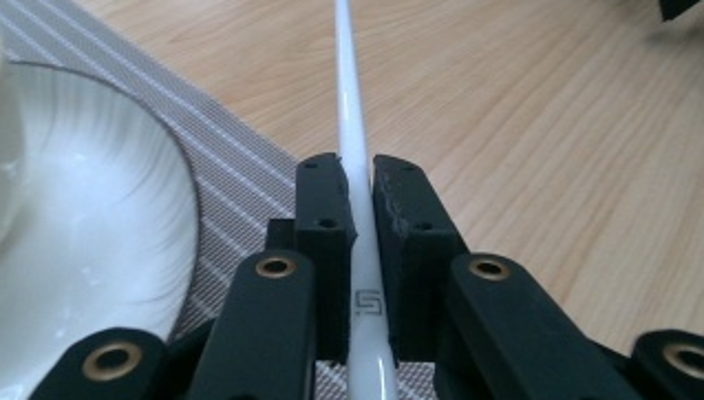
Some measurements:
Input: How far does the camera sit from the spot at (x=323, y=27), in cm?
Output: Close to 28.6 centimeters.
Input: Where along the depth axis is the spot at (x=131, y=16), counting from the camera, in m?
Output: Roughly 0.270 meters from the viewpoint.
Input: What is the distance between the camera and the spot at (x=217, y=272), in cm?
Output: The camera is 17.6 centimeters from the spot at (x=217, y=272).
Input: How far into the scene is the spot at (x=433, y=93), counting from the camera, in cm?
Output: Somewhere near 26.0 centimeters.
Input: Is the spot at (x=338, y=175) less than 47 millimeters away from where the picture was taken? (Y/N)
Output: N
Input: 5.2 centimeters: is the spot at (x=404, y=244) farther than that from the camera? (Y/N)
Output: Y
